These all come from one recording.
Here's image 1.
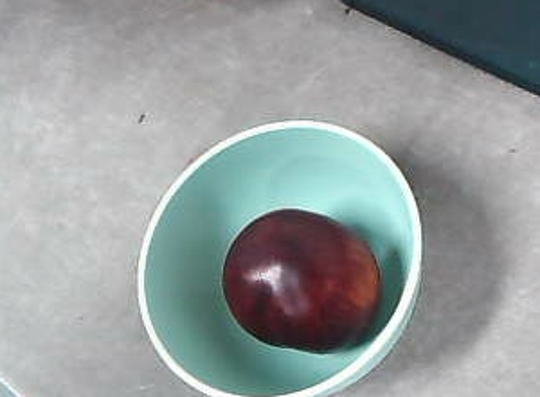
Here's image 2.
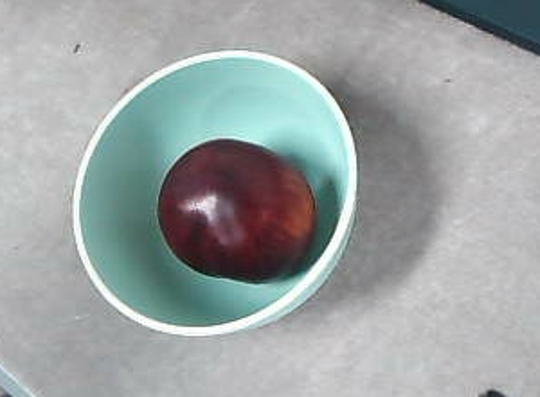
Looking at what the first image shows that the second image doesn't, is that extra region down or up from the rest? up
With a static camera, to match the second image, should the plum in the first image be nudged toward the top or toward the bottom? toward the top
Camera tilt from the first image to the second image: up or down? down
